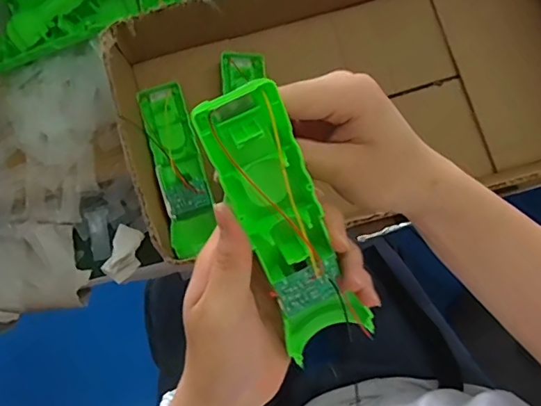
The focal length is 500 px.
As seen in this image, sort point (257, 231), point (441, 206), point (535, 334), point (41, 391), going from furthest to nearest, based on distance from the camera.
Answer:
point (41, 391) > point (535, 334) > point (441, 206) > point (257, 231)

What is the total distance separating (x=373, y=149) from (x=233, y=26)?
0.845 feet

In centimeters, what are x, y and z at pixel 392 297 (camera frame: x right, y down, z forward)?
(16.1, 12.4, 66.2)

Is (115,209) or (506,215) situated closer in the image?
(506,215)

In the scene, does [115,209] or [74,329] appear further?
[74,329]

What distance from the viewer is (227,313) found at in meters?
0.25

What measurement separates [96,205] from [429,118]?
1.097ft

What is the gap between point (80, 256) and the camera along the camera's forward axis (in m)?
0.48

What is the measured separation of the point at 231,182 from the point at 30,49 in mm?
368

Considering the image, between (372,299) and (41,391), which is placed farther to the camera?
(41,391)

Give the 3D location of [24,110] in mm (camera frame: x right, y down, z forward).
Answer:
(-246, -93, 503)

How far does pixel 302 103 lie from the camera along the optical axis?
0.853 feet

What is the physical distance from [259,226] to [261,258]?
0.061 ft

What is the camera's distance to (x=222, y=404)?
0.879 ft

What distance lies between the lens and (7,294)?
469mm

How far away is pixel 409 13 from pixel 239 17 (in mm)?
164

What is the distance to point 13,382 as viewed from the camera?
119.8 cm

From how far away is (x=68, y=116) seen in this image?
49.7cm

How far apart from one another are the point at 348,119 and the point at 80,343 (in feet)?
3.95

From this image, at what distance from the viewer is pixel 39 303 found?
0.47m

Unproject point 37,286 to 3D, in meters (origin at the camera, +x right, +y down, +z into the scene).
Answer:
(-0.215, 0.077, 0.464)

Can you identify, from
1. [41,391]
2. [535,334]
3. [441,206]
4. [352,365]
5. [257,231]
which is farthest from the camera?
[41,391]

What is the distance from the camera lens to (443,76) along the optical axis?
48.8 centimetres
